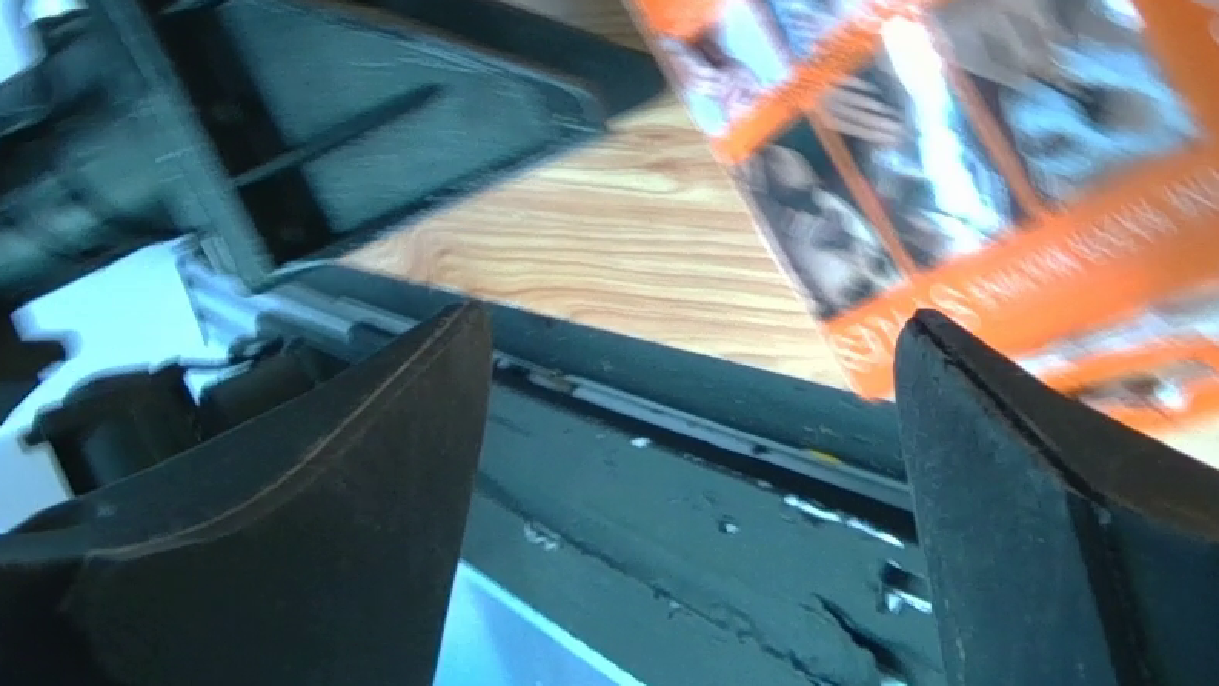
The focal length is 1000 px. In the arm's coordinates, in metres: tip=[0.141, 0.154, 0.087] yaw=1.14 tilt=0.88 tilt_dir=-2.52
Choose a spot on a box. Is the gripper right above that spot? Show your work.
Box: pixel (1013, 125)
Where the gripper would land: (909, 201)
Error right in the picture ~ 0.019 m
Error up in the picture ~ 0.021 m
Picture right, in the arm's axes = (cos(yaw), sin(yaw)) = (cos(1.14), sin(1.14)) = (0.418, 0.909)
Picture up, in the arm's axes = (-sin(yaw), cos(yaw)) = (-0.909, 0.418)
Move = error right * picture right + error up * picture up = 0.019 * (0.418, 0.909) + 0.021 * (-0.909, 0.418) = (-0.011, 0.026) m
Goal = tip + move = (0.141, 0.154) + (-0.011, 0.026) = (0.130, 0.180) m
Distance to move = sqrt((-0.011)**2 + 0.026**2) = 0.028 m
Lined up (within 0.02 m)? 0.028 >= 0.02, so no
